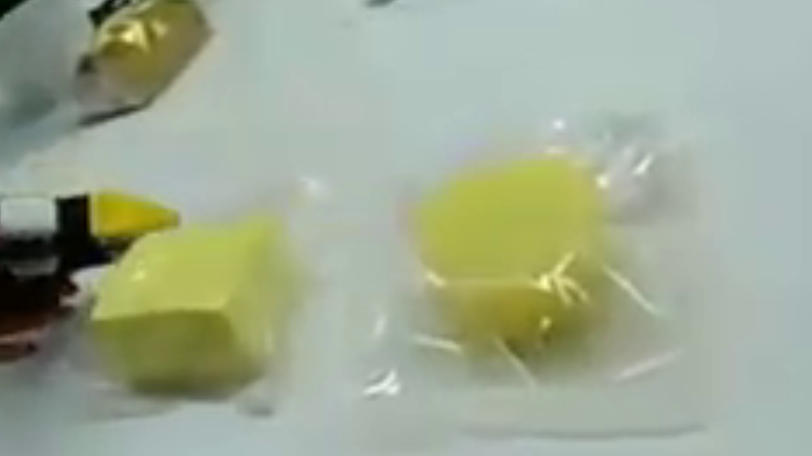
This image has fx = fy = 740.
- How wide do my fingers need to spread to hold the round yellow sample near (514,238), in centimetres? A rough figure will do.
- 7 centimetres
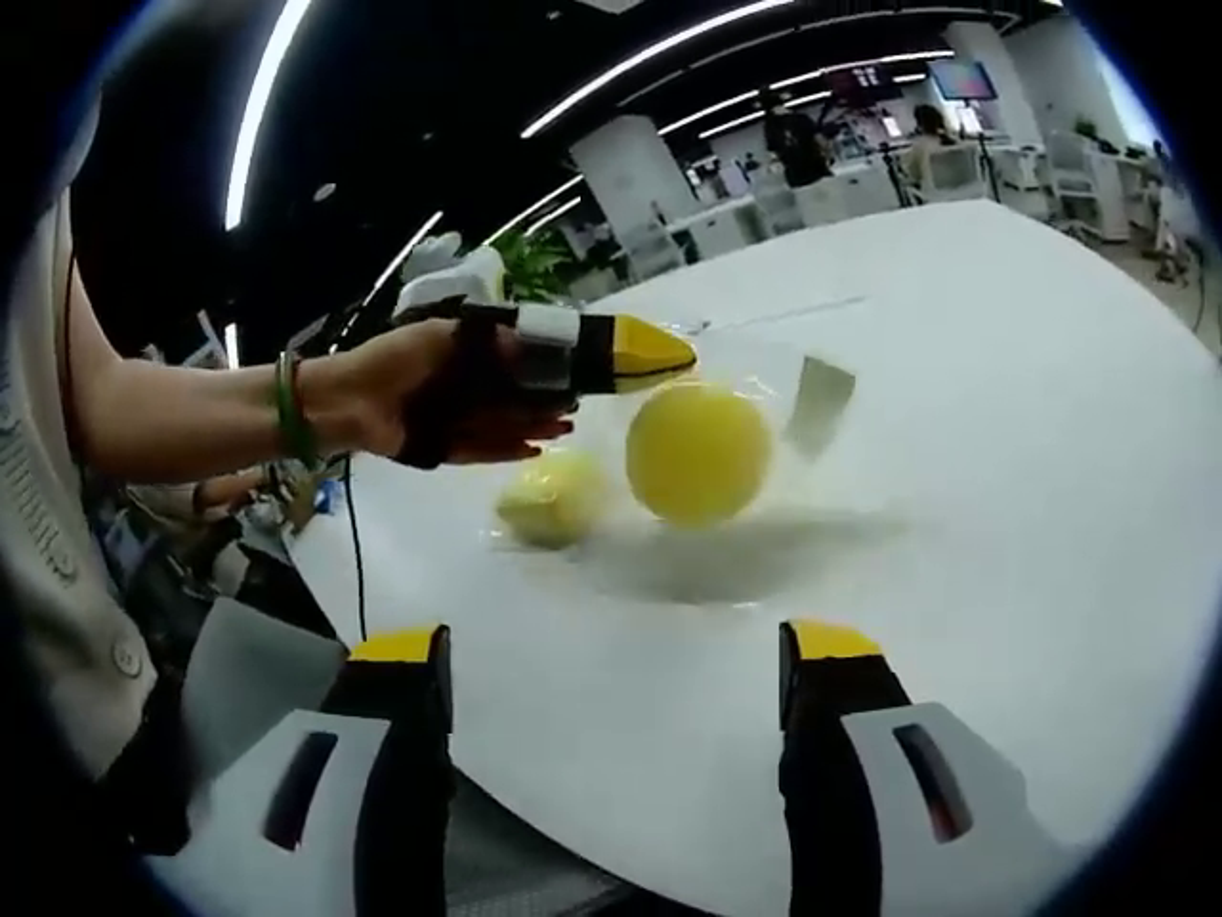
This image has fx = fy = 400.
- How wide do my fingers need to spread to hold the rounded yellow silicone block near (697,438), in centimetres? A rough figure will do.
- 8 centimetres
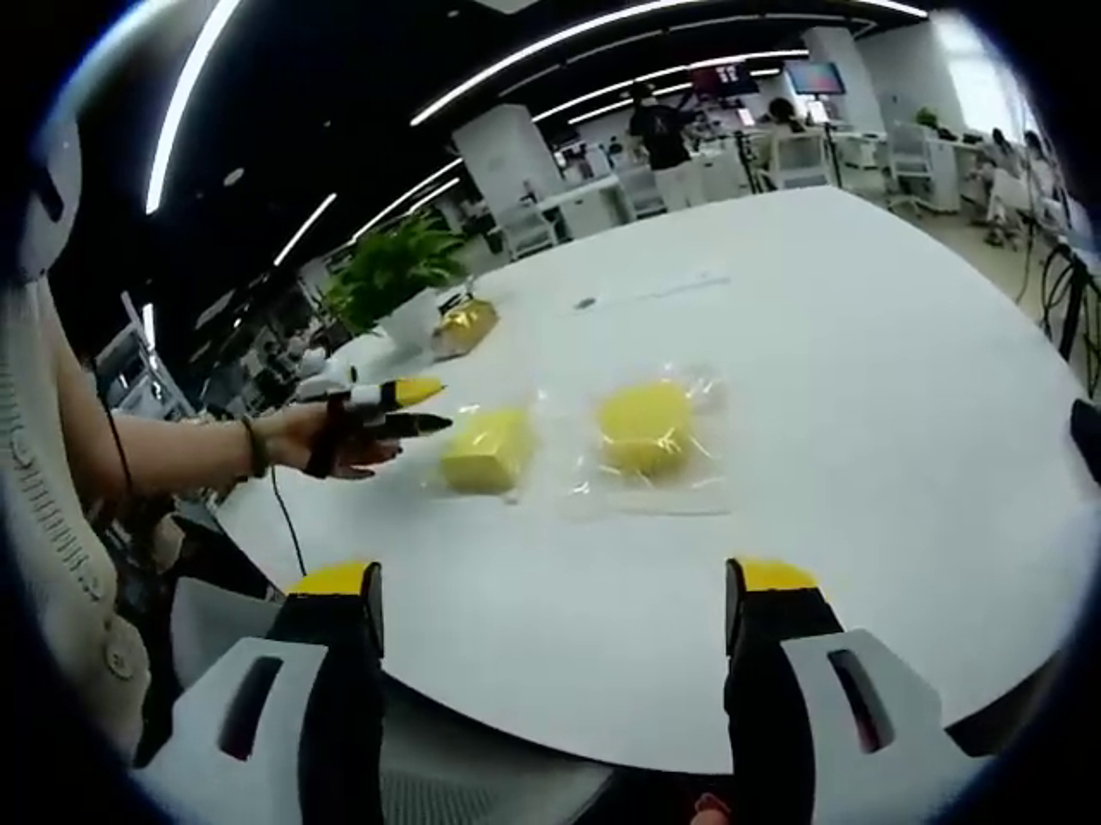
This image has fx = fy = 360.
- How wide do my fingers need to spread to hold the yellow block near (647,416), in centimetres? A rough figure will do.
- 7 centimetres
